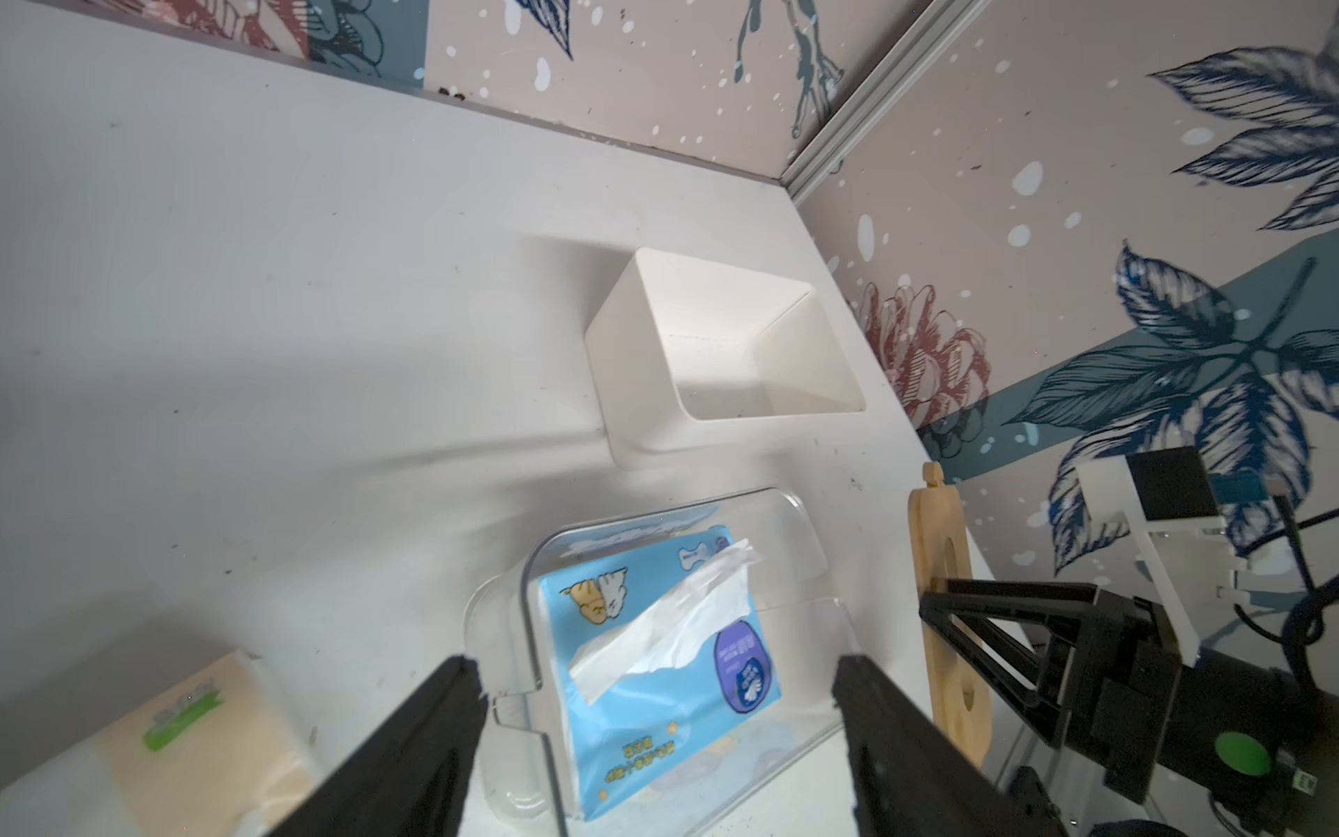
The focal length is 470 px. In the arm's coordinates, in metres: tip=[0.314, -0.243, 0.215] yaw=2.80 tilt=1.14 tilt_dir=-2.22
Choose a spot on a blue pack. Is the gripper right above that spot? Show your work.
Blue pack: at (662, 716)
Spot straight below the gripper: (448, 713)
Gap right in the image ~ 0.088 m
Gap up in the image ~ -0.002 m
Image right, in the arm's axes = (cos(yaw), sin(yaw)) = (cos(2.80), sin(2.80)) = (-0.942, 0.335)
Image up, in the arm's axes = (-sin(yaw), cos(yaw)) = (-0.335, -0.942)
Move = gap right * image right + gap up * image up = 0.088 * (-0.942, 0.335) + (-0.002) * (-0.335, -0.942) = (-0.082, 0.031) m
Target = tip + move = (0.314, -0.243) + (-0.082, 0.031) = (0.232, -0.212) m
Length of the move = sqrt((-0.082)**2 + 0.031**2) = 0.088 m
Lined up (within 0.02 m)? 0.088 >= 0.02, so no
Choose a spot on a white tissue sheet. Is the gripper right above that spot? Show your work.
White tissue sheet: at (704, 602)
Spot straight below the gripper: (448, 713)
Gap right in the image ~ 0.099 m
Gap up in the image ~ 0.045 m
Image right, in the arm's axes = (cos(yaw), sin(yaw)) = (cos(2.80), sin(2.80)) = (-0.942, 0.335)
Image up, in the arm's axes = (-sin(yaw), cos(yaw)) = (-0.335, -0.942)
Move = gap right * image right + gap up * image up = 0.099 * (-0.942, 0.335) + 0.045 * (-0.335, -0.942) = (-0.108, -0.009) m
Target = tip + move = (0.314, -0.243) + (-0.108, -0.009) = (0.206, -0.252) m
Length of the move = sqrt((-0.108)**2 + (-0.009)**2) = 0.108 m
Lined up (within 0.02 m)? 0.108 >= 0.02, so no
